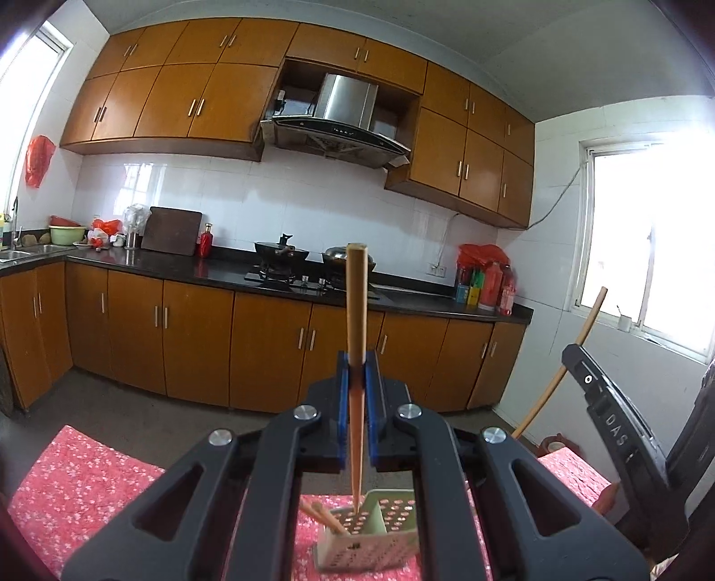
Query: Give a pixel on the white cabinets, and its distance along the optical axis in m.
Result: I can't tell, because I don't see any white cabinets.
Query: Need to know if the spot at pixel 505,377 is further from the camera than the spot at pixel 401,374.
Result: Yes.
Query: distance from camera to the stove in m? Answer in a sentence.
Result: It's about 1.51 meters away.
Query: is the wooden cabinets at 188,98 further away than 2 meters from cam
Result: No.
